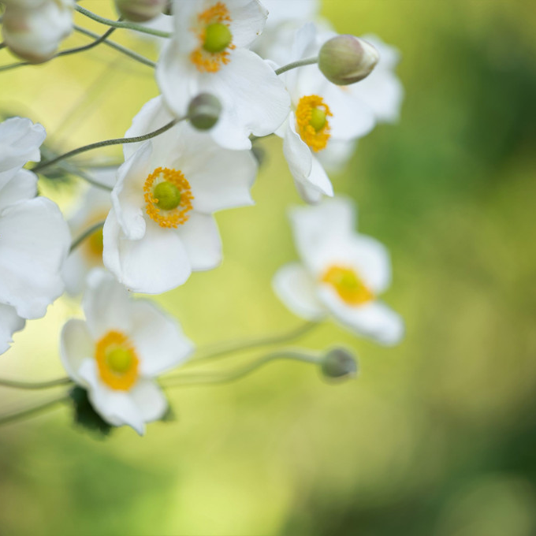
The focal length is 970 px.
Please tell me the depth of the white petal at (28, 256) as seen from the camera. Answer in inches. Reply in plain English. Close to 10.7 inches.
